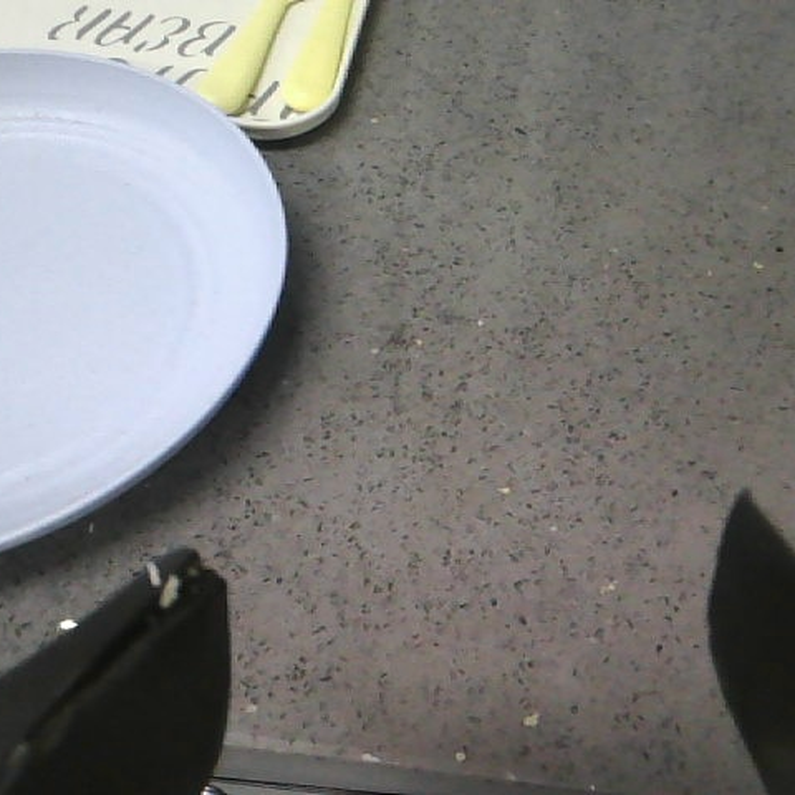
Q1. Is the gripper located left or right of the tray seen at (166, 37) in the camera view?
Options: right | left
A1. right

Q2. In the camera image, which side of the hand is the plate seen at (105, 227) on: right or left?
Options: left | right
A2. left

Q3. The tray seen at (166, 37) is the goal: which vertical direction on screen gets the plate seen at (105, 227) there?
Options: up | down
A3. up

